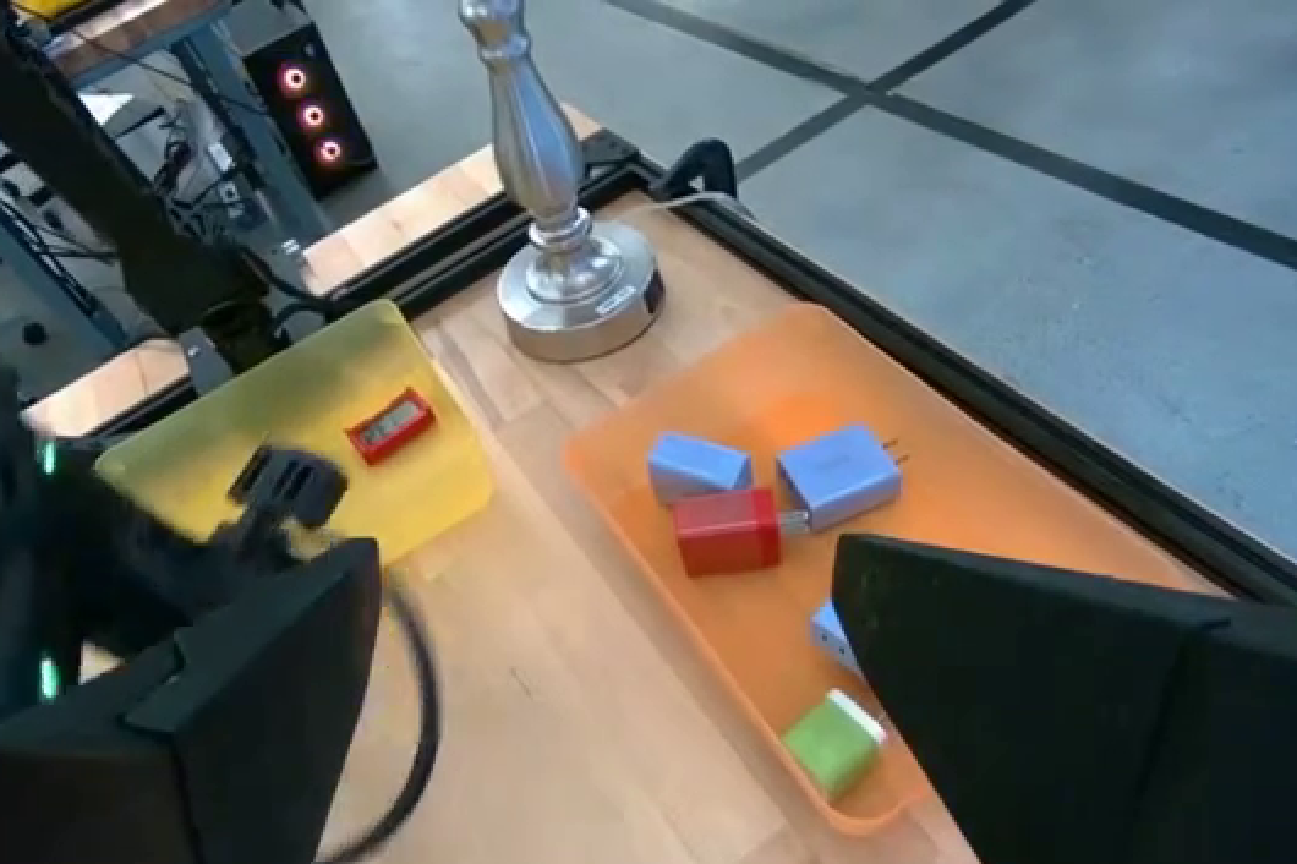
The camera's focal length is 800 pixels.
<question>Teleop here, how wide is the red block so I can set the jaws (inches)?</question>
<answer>Approx. 2.2 in.</answer>
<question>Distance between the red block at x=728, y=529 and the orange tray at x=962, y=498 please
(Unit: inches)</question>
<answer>Approx. 5.3 in.</answer>
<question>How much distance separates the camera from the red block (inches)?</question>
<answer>Approx. 17.1 in.</answer>
